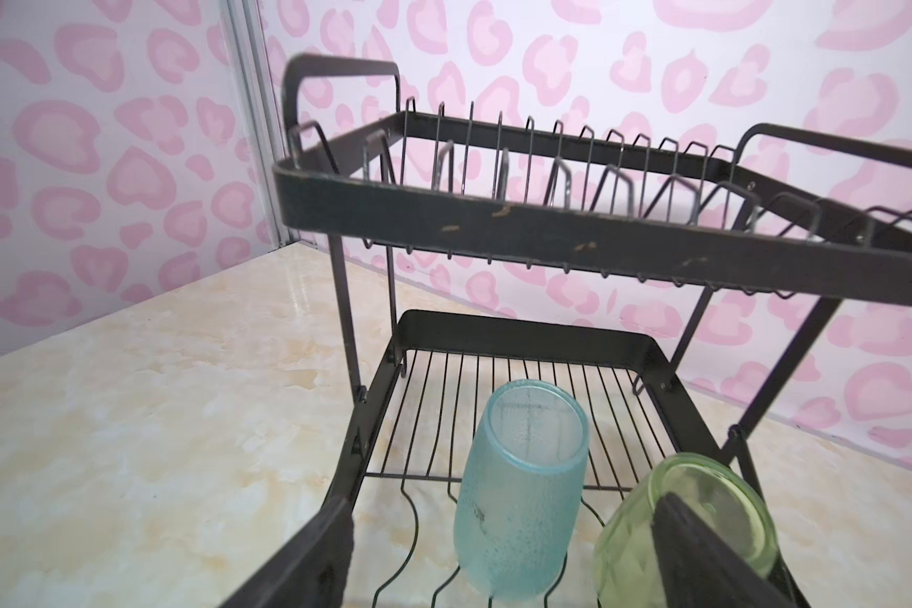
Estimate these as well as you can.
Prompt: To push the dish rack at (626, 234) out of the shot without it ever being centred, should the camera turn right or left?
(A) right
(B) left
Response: B

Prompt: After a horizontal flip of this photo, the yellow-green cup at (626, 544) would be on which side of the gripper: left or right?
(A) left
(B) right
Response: A

